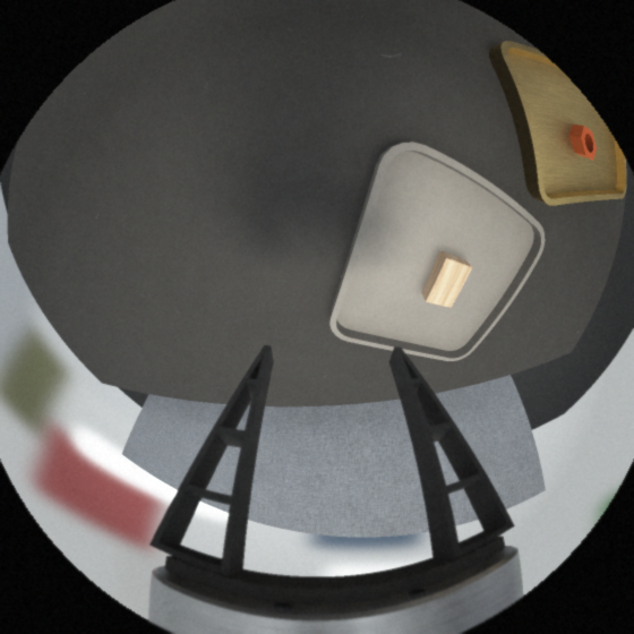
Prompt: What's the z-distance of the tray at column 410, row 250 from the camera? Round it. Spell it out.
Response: six inches

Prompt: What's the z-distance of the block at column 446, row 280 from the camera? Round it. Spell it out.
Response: six inches

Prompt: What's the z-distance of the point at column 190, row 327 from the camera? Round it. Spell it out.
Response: ten inches

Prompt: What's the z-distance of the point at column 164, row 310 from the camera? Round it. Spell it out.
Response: ten inches

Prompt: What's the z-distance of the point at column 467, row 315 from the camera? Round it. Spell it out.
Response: eight inches

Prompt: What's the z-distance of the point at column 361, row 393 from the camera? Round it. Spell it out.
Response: twelve inches

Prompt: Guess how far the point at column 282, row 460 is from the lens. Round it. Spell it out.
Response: twenty-one inches

